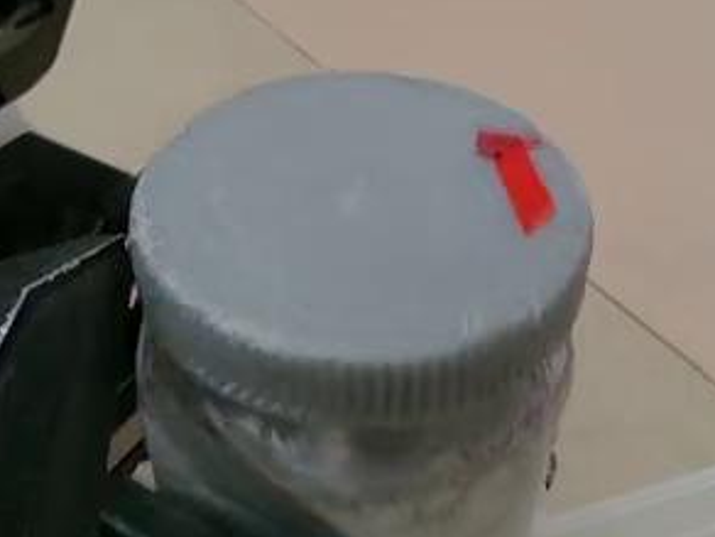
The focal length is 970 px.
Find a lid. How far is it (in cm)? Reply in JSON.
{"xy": [336, 258], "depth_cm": 8.9}
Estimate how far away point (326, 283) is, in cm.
8.7
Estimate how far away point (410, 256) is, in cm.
9.0
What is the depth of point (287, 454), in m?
0.09
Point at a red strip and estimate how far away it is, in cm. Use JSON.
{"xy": [532, 204], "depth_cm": 9.6}
